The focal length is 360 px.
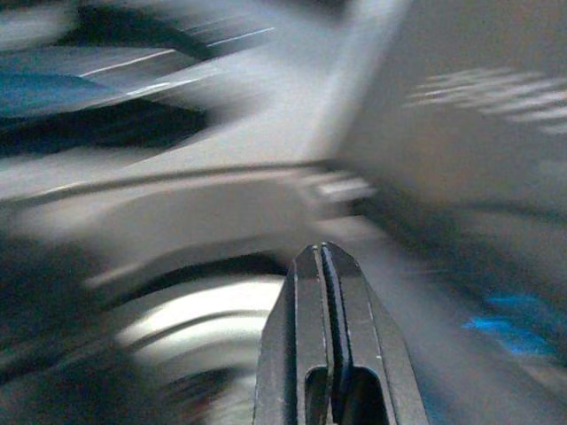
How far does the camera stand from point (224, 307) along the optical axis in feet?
1.31

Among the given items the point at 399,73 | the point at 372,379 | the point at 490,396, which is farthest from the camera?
the point at 399,73

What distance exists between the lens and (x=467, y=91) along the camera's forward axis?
0.912ft

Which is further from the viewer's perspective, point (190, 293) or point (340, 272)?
point (190, 293)

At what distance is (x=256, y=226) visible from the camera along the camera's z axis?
1.179 feet

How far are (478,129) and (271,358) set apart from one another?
0.27 metres

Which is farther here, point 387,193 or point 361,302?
point 387,193

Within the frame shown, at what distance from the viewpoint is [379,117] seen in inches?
13.29

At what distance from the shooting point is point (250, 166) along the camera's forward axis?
337mm

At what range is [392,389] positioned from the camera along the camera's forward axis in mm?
65

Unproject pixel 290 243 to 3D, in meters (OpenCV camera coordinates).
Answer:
(0.006, 0.037, 0.375)

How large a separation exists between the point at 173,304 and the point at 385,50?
0.33 meters

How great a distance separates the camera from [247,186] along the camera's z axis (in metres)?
0.33

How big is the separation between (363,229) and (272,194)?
0.303ft

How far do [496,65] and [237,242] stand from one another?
10.47 inches

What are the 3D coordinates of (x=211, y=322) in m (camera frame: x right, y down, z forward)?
(-0.081, 0.127, 0.399)

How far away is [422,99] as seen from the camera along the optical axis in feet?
1.01

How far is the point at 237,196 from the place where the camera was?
333 millimetres

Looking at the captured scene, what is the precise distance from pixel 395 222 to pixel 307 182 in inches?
3.52

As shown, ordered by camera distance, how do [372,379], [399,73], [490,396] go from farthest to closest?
[399,73] → [490,396] → [372,379]

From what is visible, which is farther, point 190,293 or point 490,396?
point 190,293

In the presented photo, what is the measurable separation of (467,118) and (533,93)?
45 millimetres

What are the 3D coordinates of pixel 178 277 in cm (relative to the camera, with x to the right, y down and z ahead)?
(-10.7, 7.0, 36.2)
